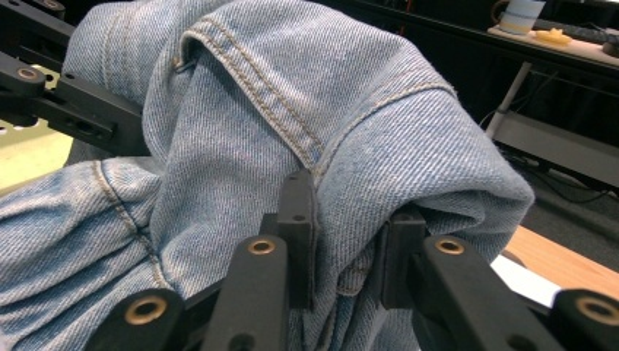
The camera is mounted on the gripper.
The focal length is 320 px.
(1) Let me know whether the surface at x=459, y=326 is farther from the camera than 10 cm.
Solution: No
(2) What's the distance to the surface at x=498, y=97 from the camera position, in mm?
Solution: 1463 mm
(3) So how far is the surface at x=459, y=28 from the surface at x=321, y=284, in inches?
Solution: 41 in
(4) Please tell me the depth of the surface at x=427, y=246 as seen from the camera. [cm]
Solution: 7 cm
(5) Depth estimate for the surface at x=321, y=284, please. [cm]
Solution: 8 cm
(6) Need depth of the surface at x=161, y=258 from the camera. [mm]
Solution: 102 mm
